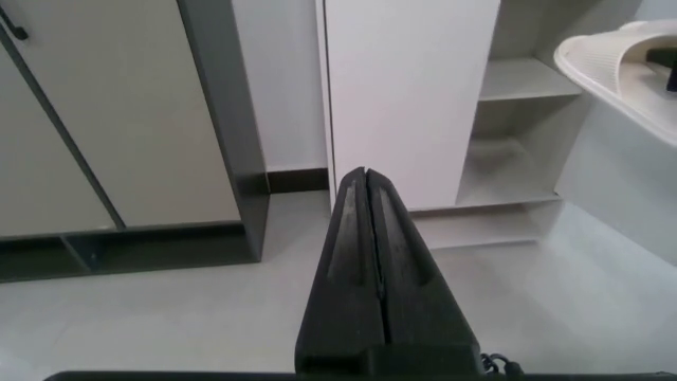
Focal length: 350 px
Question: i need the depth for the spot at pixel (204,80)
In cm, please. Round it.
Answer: I'd estimate 54 cm.

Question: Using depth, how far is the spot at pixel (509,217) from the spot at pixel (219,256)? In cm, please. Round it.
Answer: About 74 cm apart.

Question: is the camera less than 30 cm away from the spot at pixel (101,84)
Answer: no

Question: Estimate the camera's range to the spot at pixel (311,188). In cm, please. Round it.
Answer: Around 105 cm.

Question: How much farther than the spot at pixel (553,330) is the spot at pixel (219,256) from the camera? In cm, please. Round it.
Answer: The spot at pixel (219,256) is farther by 13 cm.

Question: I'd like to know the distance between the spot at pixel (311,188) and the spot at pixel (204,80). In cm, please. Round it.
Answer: Close to 55 cm.

